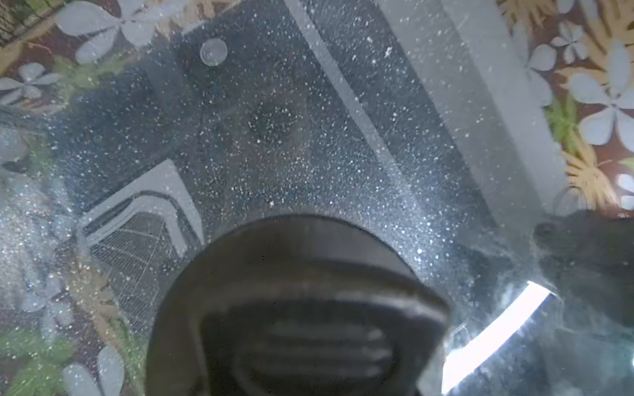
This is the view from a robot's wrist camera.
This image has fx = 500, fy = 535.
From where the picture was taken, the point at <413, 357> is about 7.7 cm away.
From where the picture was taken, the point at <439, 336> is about 7.7 cm away.
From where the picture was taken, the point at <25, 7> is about 16.5 cm away.
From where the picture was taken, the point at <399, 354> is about 7.7 cm away.
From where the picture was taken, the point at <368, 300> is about 7.3 cm away.
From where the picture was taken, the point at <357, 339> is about 7.5 cm away.
